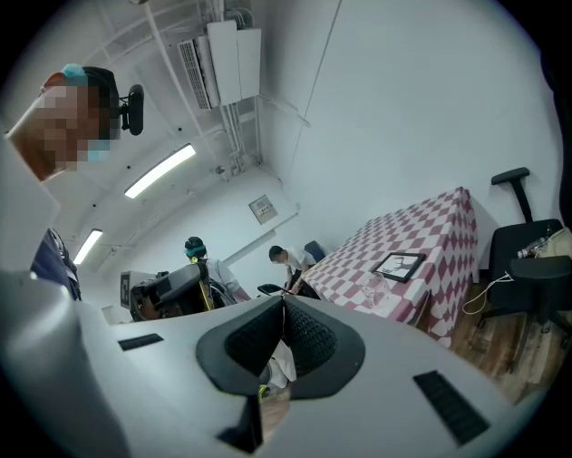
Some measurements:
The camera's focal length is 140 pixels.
what depth is pixel <329, 135> at
Close to 122 cm.
Between pixel <228, 131> and pixel <189, 209>, which is further from where the shot was taken?
That would be pixel <189, 209>.
Can you tell how far pixel <270, 174> is from the camera?
Pixel <270, 174> sits about 322 cm away.
Depth estimate for pixel <187, 201>, please.
Approximately 278 cm.
200 cm: is pixel <249, 226> farther than that from the camera? (yes/no)
Yes
What is the depth value of pixel <249, 219>?
299 cm.
